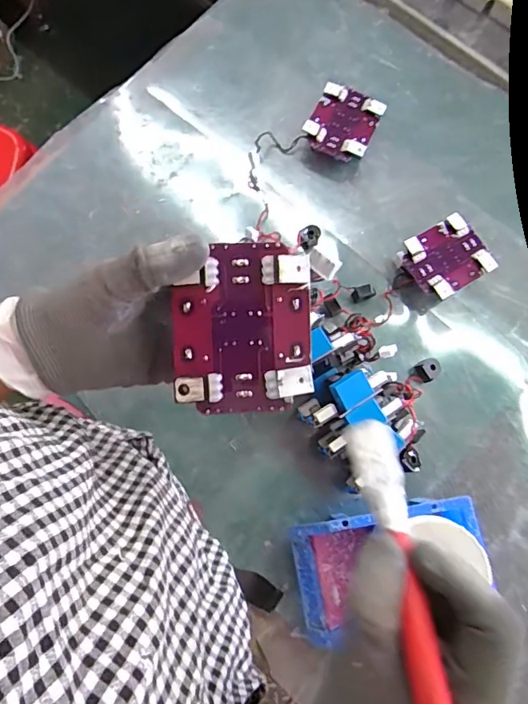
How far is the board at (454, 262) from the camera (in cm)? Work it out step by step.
Opposite edges: (411, 278), (479, 237)
True span ≈ 9.5 cm
Span in the image = √((479 - 411)² + (278 - 237)²) = 79 px
Focal length ≈ 480 px
Depth = focal length × true span / span in the image = 480 × 9.5 / 79 = 57.7 cm
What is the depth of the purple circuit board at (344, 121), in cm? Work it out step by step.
Opposite edges: (358, 91), (326, 155)
True span ≈ 9.3 cm
Span in the image = √((358 - 326)² + (155 - 91)²) = 72 px
Depth = focal length × true span / span in the image = 480 × 9.3 / 72 = 62.0 cm
